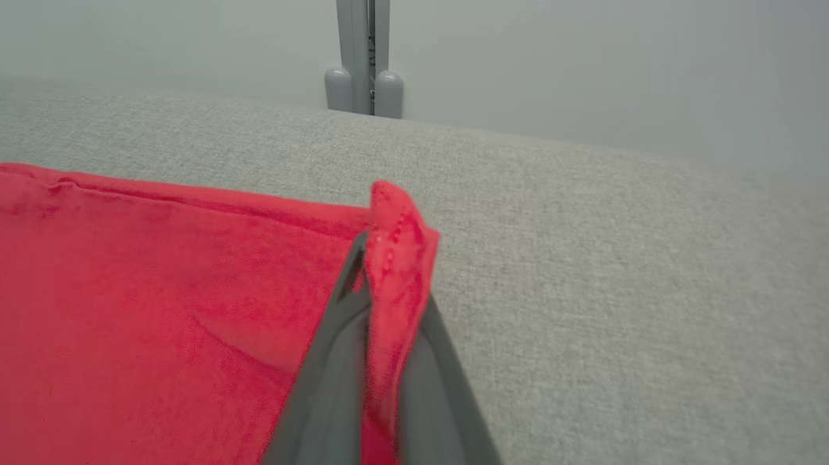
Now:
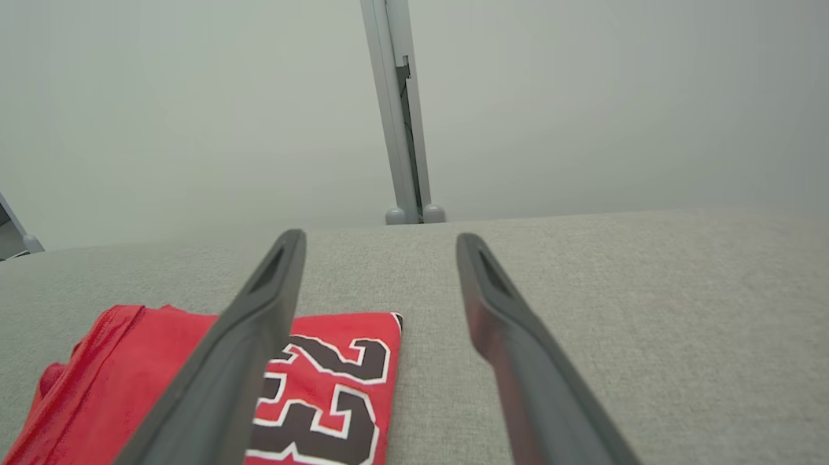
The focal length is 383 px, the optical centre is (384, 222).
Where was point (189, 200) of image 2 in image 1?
[52, 6]
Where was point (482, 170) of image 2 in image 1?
[465, 34]
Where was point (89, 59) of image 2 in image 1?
out of view
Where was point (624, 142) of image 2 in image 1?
[668, 35]
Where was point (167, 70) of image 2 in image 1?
out of view
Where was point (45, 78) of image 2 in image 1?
out of view
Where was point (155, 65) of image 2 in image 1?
out of view
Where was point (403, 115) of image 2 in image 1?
out of view
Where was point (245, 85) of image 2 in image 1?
out of view
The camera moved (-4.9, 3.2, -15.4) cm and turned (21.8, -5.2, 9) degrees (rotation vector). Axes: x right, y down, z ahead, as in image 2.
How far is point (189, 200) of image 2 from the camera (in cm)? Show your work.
In image 1: (52, 6)
Lens distortion: too large to triangulate
Estimated depth ≈ 79.5 cm
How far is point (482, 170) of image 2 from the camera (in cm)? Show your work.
In image 1: (465, 34)
Lens distortion: small
Corrected for the turn = (465, 34) rotated by (-21.8, 5.2, -9) degrees = (474, 179)
Shift in y = 179 - 170 = 9 px, too small to triangulate
Estimated depth ≈ 64.6 cm
